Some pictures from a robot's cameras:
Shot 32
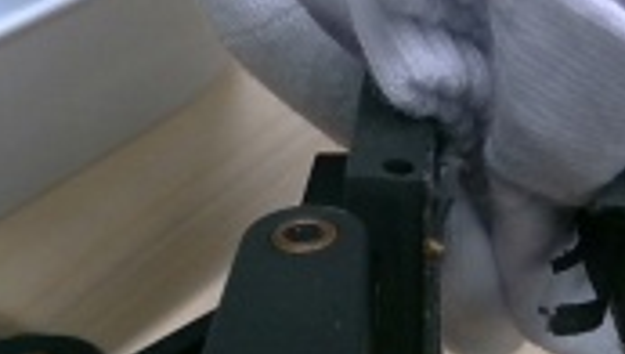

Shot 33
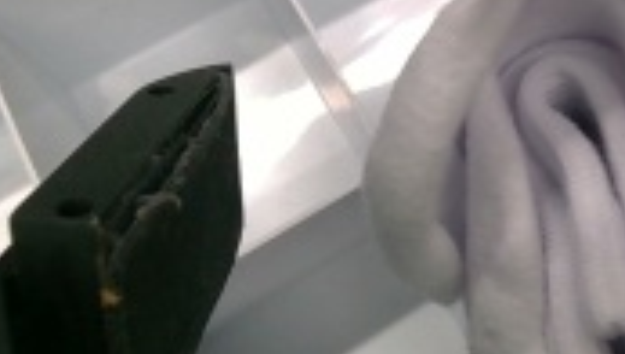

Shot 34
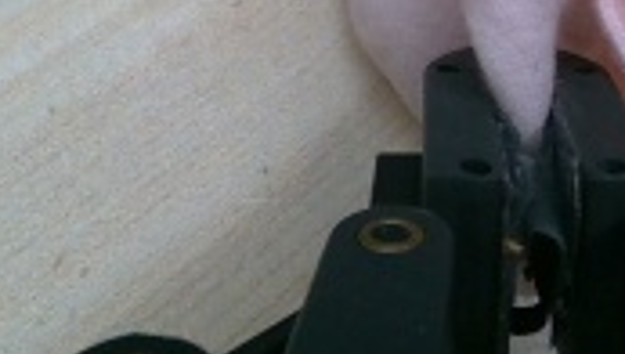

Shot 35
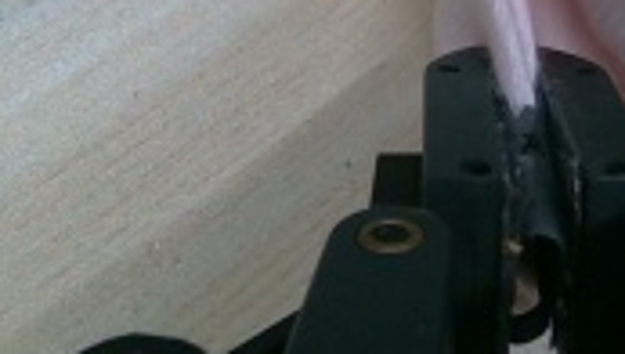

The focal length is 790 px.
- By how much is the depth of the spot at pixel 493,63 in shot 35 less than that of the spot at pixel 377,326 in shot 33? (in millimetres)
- 115 mm
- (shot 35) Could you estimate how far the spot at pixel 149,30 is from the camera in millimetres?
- 111 mm
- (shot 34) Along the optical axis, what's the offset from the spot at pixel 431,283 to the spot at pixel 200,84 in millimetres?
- 53 mm
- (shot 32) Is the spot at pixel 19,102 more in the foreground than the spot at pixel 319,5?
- nope
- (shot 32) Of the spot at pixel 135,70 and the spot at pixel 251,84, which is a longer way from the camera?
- the spot at pixel 251,84
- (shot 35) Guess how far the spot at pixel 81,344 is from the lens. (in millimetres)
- 101 mm
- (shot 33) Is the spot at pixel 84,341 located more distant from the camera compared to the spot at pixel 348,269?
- nope
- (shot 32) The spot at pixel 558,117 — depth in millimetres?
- 77 mm
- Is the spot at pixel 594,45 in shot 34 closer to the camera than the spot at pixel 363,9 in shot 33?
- yep
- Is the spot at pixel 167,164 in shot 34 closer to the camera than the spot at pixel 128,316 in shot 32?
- yep
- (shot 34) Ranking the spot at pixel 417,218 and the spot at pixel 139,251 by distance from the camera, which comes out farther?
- the spot at pixel 139,251
